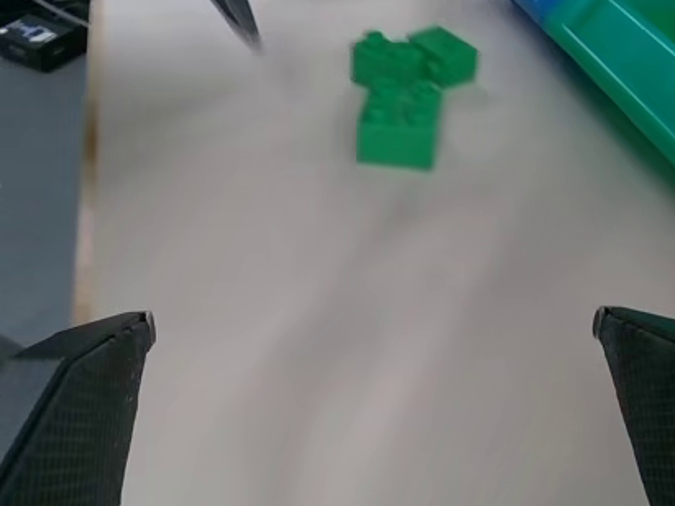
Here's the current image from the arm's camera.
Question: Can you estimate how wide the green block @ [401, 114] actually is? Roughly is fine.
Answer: It's about 30 millimeters across.

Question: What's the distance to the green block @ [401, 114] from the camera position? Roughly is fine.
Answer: Estimated at 255 millimeters.

